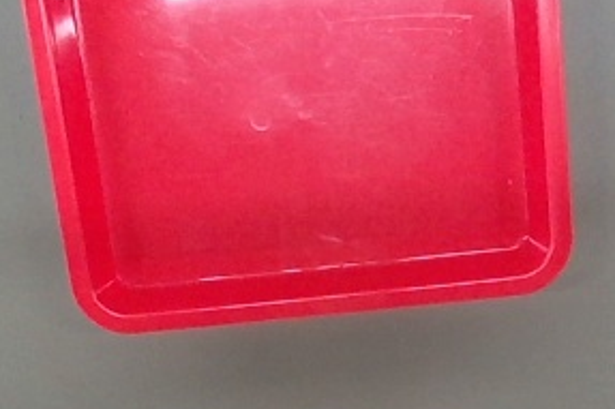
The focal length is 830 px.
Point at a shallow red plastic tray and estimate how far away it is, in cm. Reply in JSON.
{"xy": [305, 95], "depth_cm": 55.2}
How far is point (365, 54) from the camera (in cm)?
54.7
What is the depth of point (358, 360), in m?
0.587
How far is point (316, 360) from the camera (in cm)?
58.7
